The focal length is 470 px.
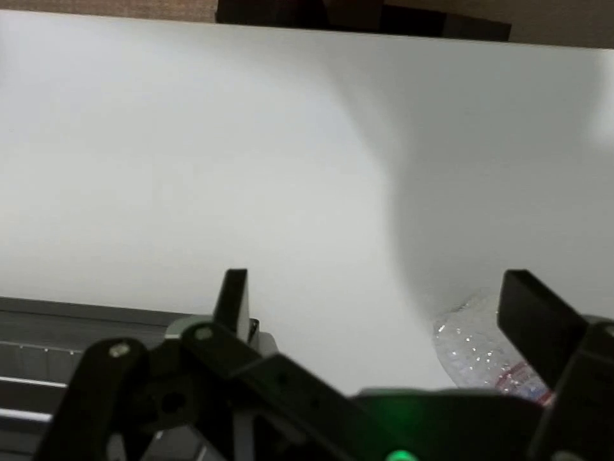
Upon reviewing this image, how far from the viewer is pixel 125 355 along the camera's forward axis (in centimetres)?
10.4

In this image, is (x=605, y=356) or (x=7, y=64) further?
(x=7, y=64)

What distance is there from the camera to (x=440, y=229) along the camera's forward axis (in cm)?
42.3

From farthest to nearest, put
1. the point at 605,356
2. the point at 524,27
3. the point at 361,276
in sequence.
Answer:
the point at 524,27
the point at 361,276
the point at 605,356

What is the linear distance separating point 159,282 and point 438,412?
405mm

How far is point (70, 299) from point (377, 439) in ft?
1.55

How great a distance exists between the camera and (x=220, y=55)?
1.339 ft

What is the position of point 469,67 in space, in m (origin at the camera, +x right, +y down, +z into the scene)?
(0.133, -0.134, 0.392)

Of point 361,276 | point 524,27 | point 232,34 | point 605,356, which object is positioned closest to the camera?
point 605,356

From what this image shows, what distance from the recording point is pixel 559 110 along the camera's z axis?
1.282 feet

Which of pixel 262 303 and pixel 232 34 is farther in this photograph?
pixel 262 303

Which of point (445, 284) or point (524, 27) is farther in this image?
point (524, 27)

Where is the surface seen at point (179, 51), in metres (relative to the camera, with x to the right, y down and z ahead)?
(-0.112, -0.157, 0.409)

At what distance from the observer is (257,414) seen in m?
0.09

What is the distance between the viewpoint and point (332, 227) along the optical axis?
43.3 cm

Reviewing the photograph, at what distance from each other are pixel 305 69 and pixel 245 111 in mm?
63

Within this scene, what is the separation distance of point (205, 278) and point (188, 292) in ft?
0.08

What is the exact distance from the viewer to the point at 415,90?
1.313 ft

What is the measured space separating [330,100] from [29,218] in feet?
1.04

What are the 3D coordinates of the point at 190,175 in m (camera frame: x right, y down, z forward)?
(-0.108, -0.052, 0.433)

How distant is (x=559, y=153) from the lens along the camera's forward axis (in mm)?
397

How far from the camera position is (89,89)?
423mm

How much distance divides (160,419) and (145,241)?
0.36 m
